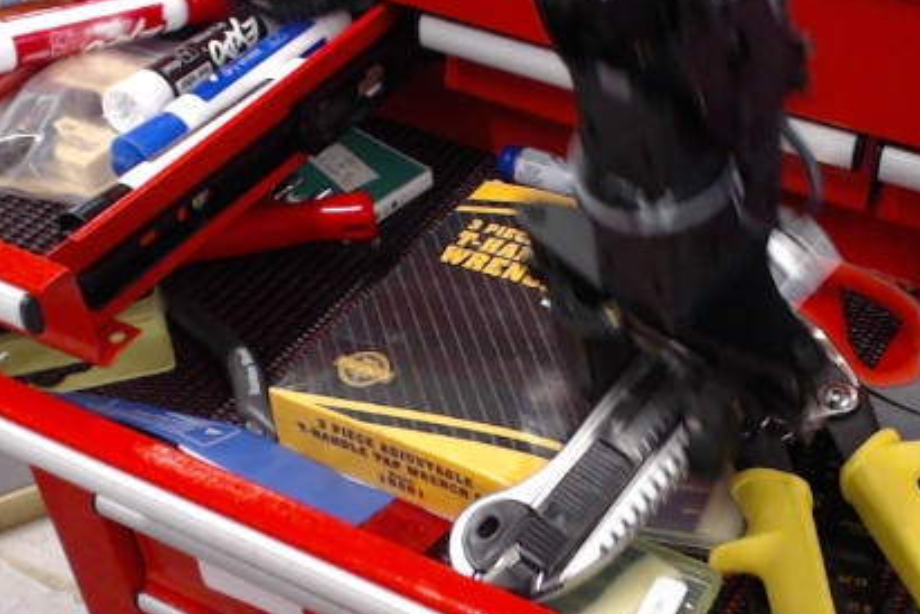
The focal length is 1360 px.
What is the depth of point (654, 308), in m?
0.351
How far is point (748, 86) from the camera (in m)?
0.293
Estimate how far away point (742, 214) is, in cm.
34.3
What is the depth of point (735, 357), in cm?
34.8
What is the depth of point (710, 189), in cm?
31.7
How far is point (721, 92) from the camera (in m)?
0.285
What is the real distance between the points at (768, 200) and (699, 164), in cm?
4.7
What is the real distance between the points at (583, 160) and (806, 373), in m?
0.077
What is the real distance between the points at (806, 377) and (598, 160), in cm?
7.5
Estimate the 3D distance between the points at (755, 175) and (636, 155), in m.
0.044
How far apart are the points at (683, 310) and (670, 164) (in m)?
0.052
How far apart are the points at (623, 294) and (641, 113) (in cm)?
7.1
